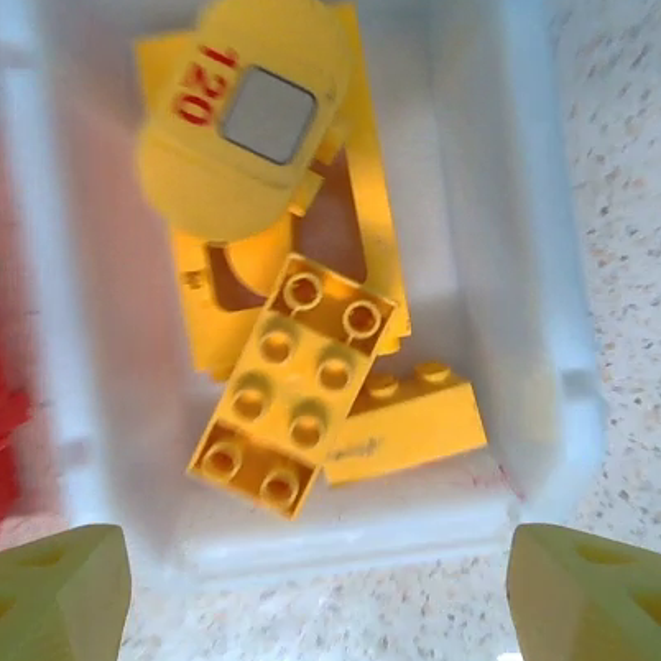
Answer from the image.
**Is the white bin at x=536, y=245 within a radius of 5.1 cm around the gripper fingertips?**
No.

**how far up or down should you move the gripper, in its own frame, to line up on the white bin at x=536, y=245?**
Up by 2.4 cm.

